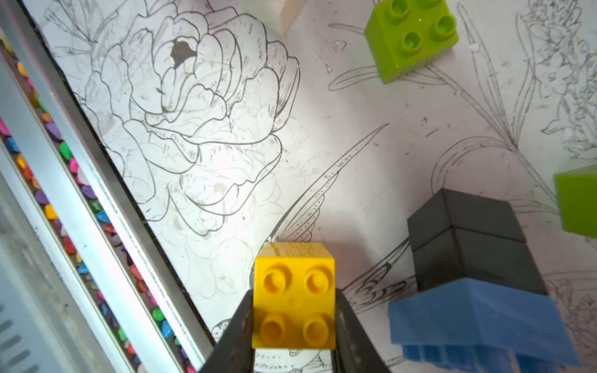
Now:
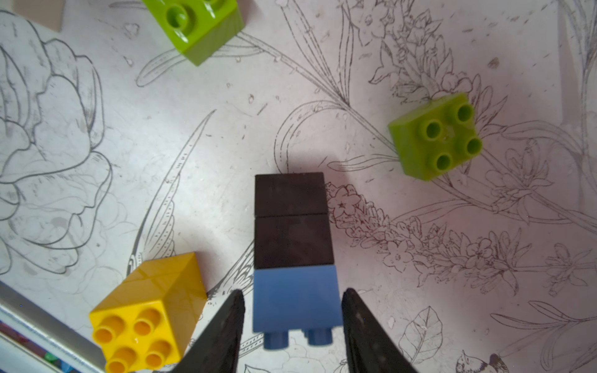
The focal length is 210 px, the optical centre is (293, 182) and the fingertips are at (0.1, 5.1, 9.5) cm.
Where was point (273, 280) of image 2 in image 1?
[486, 292]
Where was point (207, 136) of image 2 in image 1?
[374, 145]
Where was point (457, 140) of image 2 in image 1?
out of view
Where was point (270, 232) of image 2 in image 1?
[472, 245]
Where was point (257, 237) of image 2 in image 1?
[452, 247]
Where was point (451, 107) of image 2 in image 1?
out of view
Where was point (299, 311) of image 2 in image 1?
[522, 335]
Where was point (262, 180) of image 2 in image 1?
[454, 193]
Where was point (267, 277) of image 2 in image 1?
[479, 287]
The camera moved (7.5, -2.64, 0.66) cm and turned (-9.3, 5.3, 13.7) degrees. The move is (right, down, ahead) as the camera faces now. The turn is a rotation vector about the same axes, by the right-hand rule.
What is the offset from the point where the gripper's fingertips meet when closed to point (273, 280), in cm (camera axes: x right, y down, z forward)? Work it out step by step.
Same point in image 1: (486, 292)
Lens distortion: small
Without the rotation = (486, 292) rotated by (9.3, -5.3, -13.7) degrees = (459, 206)
Disparity in x = 459 - 273 = 186 px
Pixels from centre = 459 - 293 = 166 px
Depth = (focal length * move right - pixels from centre * move ahead) / disparity = (210 * 7.5 - 166 * 0.66) / 186 = (1575 - 109.56) / 186 = 1465.44 / 186 = 7.9 cm
Right of the camera ~ -0.7 cm
Down from the camera ~ 3.4 cm
From the fingertips = (right, down, depth) - fingertips = (-0.7, 3.4, 7.9) - (0.1, 5.1, 9.5) = (-0.8, -1.7, -1.6) cm
Between the fingers? no
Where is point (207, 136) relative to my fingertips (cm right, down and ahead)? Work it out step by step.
Same point in image 1: (374, 145)
Lens distortion: small
Without the rotation = (374, 145) rotated by (9.3, -5.3, -13.7) degrees = (341, 94)
Disparity in x = 341 - 207 = 134 px
Pixels from centre = 341 - 293 = 48 px
Depth = (focal length * move right - pixels from centre * move ahead) / disparity = (210 * 7.5 - 48 * 0.66) / 134 = (1575 - 31.68) / 134 = 1543.32 / 134 = 11.5 cm
Right of the camera = (x - centre x) * depth / focal length = (207 - 293) * 11.5 / 210 = -4.7 cm
Down from the camera = (y - centre y) * depth / focal length = (136 - 182) * 11.5 / 210 = -2.5 cm
From the fingertips = (right, down, depth) - fingertips = (-4.7, -2.5, 11.5) - (0.1, 5.1, 9.5) = (-4.8, -7.6, 2.0) cm
Between the fingers? no
